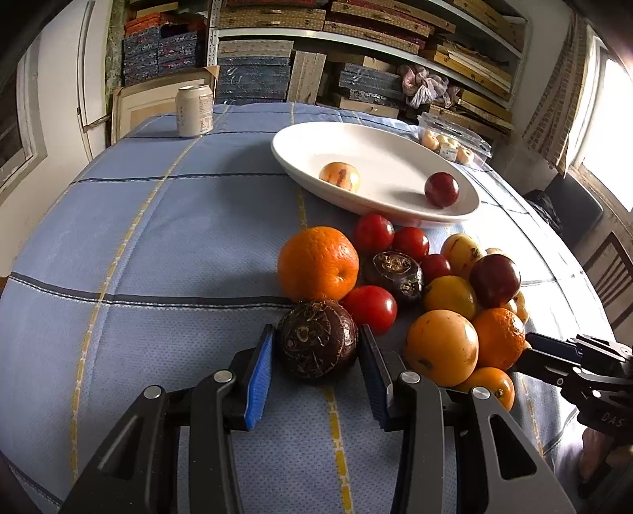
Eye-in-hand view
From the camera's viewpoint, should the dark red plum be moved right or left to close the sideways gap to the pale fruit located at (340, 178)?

left

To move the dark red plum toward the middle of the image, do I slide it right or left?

left

